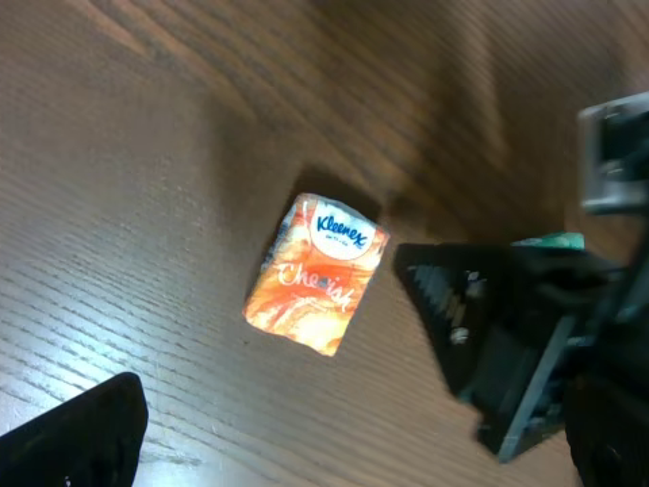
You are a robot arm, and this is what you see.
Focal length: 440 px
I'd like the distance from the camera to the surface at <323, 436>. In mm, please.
267 millimetres

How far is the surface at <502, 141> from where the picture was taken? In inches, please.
11.1 inches

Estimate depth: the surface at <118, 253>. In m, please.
0.231 metres

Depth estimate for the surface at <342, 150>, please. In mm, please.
256 millimetres

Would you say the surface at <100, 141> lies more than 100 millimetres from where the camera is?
Yep

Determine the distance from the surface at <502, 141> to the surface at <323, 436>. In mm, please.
220 millimetres

